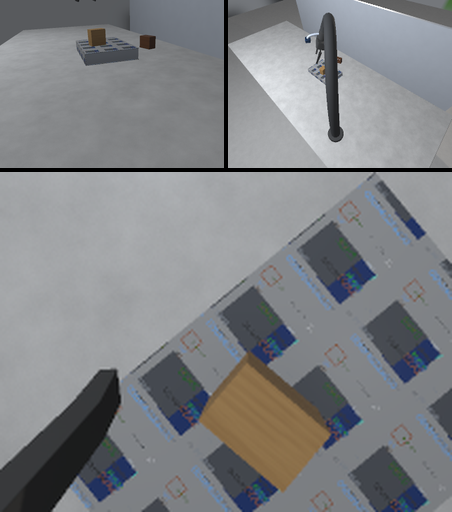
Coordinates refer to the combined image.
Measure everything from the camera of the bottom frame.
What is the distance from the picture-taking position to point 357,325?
0.279 m

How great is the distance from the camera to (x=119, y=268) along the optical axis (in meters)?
0.320

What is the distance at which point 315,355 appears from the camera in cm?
28.2

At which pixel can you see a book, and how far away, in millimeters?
(380, 400), 282 millimeters

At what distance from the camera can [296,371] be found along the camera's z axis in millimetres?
283

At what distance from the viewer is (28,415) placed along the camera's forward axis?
33.2 centimetres

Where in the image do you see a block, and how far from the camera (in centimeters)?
(266, 421), 23.4 centimeters

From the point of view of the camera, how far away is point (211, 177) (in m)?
0.311

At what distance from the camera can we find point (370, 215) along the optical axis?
0.273 m
